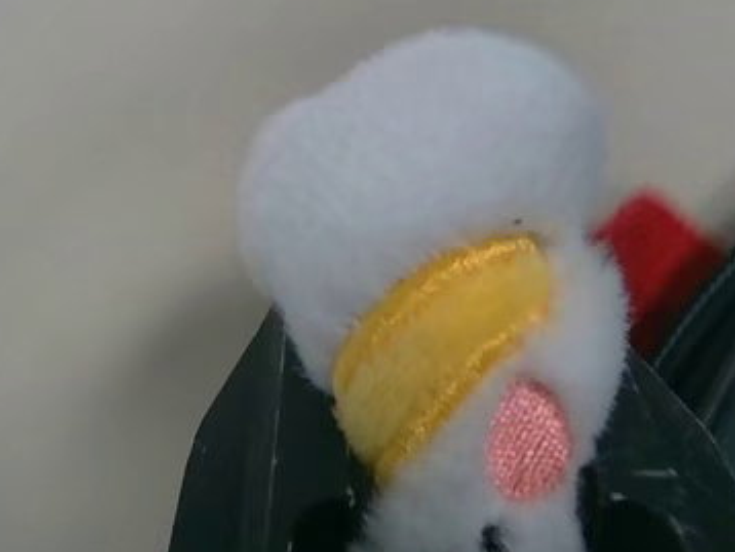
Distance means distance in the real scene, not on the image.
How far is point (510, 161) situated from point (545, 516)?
3.1 centimetres

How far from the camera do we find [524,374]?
6.4 centimetres

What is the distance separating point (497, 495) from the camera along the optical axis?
63mm

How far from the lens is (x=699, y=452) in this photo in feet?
0.222

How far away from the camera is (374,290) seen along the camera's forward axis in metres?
0.068

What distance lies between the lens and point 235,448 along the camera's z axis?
0.065 m

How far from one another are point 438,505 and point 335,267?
2.0 centimetres

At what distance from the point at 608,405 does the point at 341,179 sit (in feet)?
0.097

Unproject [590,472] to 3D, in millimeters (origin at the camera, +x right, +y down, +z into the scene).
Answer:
(17, 15, 65)

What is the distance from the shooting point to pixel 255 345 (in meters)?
0.076

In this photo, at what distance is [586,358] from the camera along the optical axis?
6.8 cm

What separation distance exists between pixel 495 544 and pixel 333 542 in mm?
12

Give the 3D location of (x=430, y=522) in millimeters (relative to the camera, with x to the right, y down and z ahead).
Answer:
(5, 19, 64)

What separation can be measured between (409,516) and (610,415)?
0.019m

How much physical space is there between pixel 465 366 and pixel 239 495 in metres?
0.020

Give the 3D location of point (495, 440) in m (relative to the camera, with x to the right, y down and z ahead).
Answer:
(0.010, 0.012, 0.063)

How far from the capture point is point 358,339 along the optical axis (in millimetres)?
67

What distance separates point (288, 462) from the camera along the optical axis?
2.46 inches
